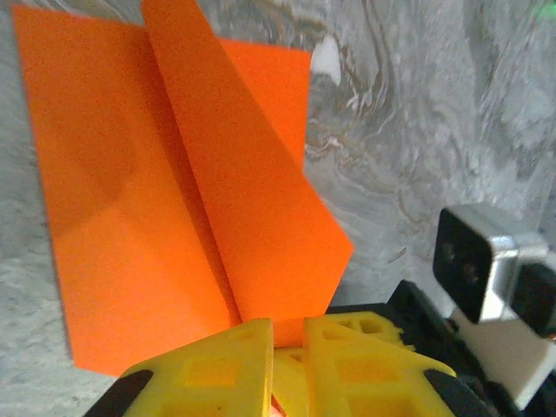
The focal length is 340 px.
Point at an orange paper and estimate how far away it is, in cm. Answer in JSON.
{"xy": [143, 267], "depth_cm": 11.5}
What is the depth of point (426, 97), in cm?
21.5
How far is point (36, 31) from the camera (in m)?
0.08
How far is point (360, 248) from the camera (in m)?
0.21
